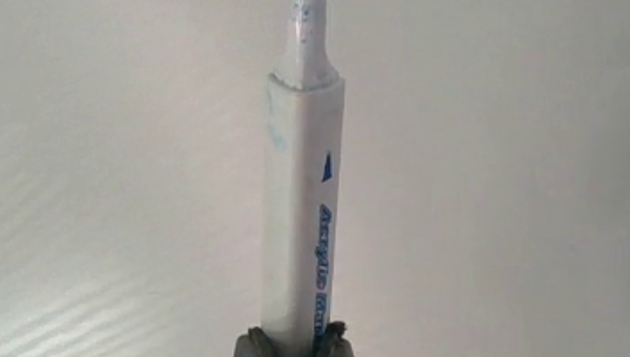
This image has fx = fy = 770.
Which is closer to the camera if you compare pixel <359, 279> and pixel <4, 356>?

pixel <359, 279>

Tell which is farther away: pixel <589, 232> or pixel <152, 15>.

pixel <152, 15>

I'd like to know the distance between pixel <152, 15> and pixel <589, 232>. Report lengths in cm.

14.8

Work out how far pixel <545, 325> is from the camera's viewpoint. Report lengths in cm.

21.1

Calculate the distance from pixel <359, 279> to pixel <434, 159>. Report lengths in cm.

4.2

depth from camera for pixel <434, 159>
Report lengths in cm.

22.0

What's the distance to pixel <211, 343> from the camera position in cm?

25.2

